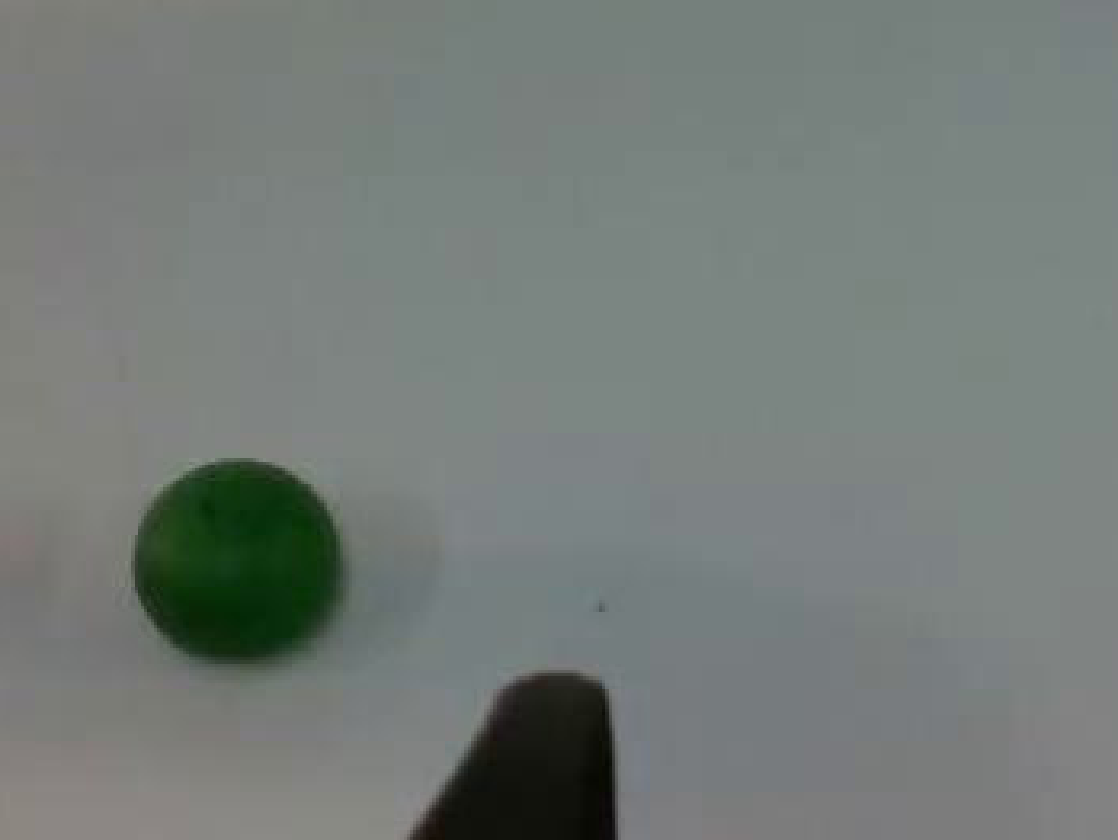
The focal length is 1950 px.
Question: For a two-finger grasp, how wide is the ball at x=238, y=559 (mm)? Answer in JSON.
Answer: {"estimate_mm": 44}

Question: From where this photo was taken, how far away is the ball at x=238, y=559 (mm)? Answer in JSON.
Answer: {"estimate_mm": 410}

